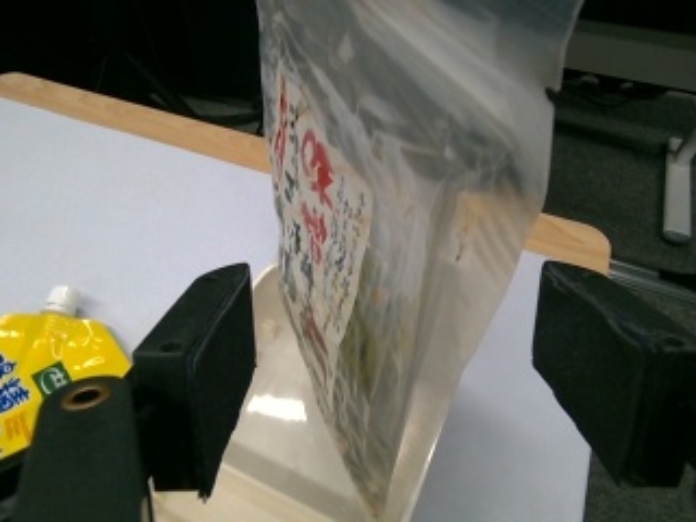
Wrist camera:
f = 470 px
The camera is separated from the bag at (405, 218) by 115 millimetres.
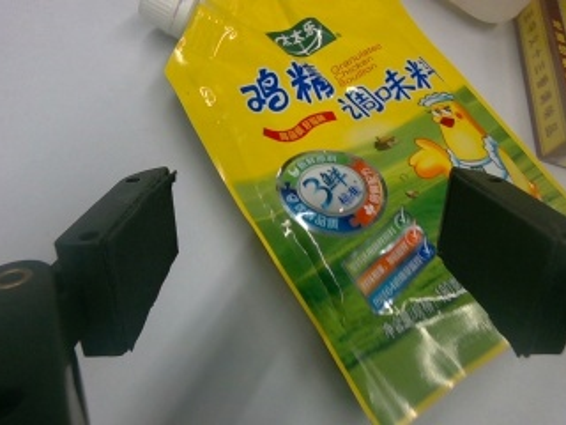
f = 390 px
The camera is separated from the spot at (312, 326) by 140 millimetres.
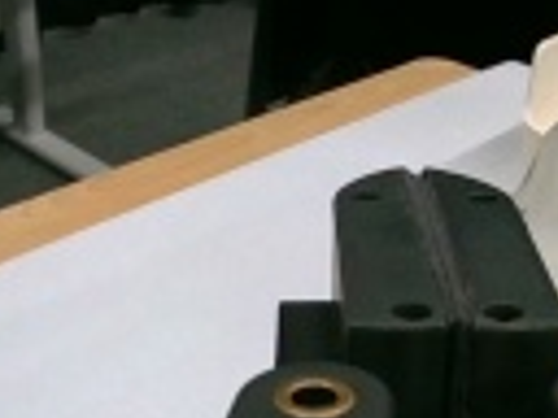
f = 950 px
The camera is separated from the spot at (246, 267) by 492 millimetres.
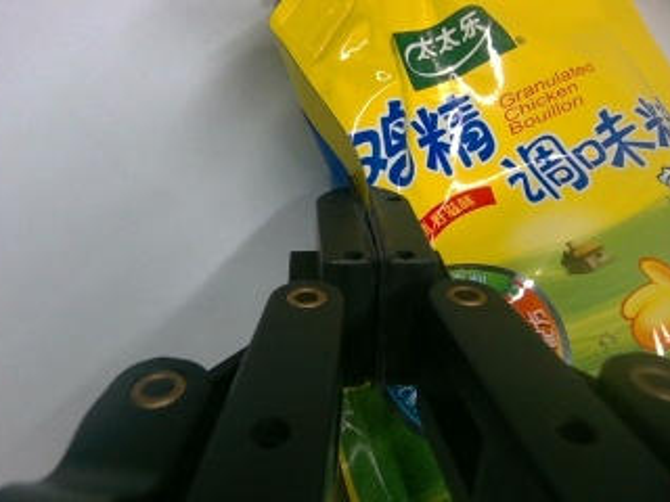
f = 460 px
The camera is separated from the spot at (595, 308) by 102 millimetres.
